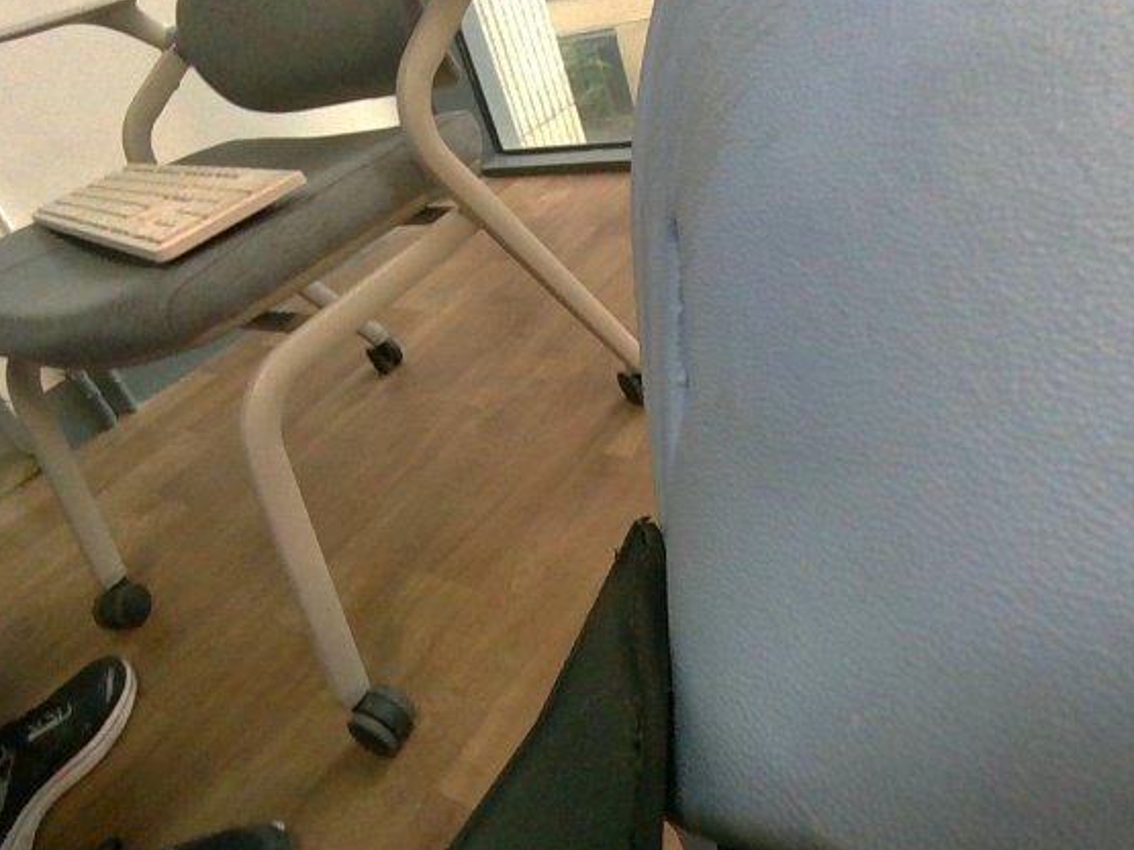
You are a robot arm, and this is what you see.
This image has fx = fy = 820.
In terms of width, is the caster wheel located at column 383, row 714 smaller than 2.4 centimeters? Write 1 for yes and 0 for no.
0

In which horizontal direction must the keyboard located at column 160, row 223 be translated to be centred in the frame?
Right.

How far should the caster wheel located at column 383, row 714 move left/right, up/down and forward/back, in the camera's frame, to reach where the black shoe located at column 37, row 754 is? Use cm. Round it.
Left: 37 centimeters, down: 8 centimeters, forward: 9 centimeters.

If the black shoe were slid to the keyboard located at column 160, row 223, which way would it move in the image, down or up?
Up.

